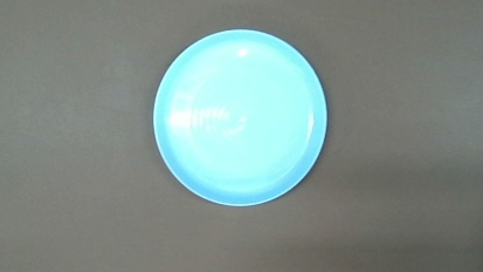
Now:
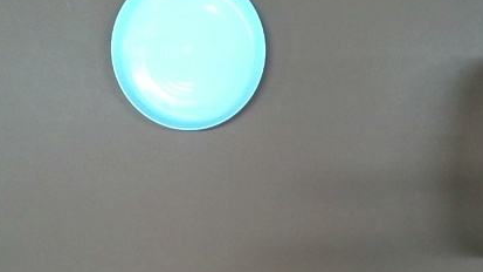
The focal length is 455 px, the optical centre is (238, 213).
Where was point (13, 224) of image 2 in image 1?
out of view
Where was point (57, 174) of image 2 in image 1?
[96, 248]
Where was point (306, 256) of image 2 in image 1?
out of view
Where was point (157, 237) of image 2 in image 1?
out of view
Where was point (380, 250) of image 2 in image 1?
out of view
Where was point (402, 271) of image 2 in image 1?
out of view
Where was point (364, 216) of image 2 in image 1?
out of view
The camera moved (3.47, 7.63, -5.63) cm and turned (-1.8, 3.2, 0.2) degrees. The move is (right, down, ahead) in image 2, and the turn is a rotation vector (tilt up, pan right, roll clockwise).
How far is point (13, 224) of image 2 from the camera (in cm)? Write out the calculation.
In image 1: out of view, so can't triangulate
Depth by eye ≈ 59.9 cm
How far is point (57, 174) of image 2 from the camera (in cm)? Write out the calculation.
In image 1: (96, 248)
Lens distortion: small
With the camera's turn undone = (96, 248) rotated by (1.8, -3.2, -0.2) degrees = (68, 235)
Shift in y = 235 - 174 = 61 px
Pixels from centre = 235 - 213 = 22 px
Depth = (focal length · move down - pixels from centre · move ahead) / shift = (455 · 7.63 - 22 · (-5.63)) / 61 = (3471.65 - (-123.86)) / 61 = 3595.51 / 61 = 58.9 cm
